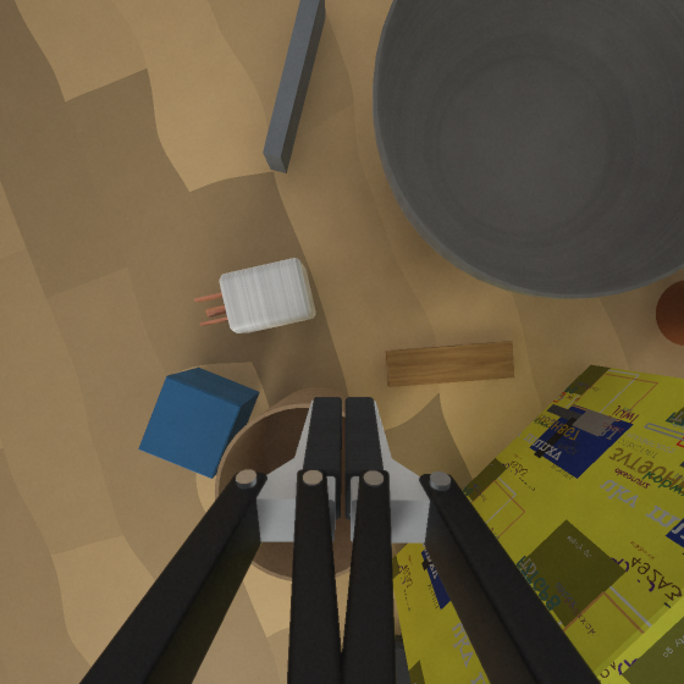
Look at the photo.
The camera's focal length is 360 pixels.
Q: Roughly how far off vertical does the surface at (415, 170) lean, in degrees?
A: 56
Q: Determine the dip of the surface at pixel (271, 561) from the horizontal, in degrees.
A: 87
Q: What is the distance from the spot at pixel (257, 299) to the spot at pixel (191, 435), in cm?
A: 7
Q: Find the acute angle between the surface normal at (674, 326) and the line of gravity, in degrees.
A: 90
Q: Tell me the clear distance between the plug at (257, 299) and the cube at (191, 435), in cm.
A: 3
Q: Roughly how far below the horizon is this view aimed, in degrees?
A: 88
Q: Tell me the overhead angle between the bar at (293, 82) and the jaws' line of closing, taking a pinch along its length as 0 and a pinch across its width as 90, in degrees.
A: 76
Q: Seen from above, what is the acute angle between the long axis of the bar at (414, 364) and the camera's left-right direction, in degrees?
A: 4
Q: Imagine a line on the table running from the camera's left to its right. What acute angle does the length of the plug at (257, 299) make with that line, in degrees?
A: 13
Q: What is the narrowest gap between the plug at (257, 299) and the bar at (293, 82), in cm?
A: 5
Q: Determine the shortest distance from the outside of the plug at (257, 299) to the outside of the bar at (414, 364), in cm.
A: 5
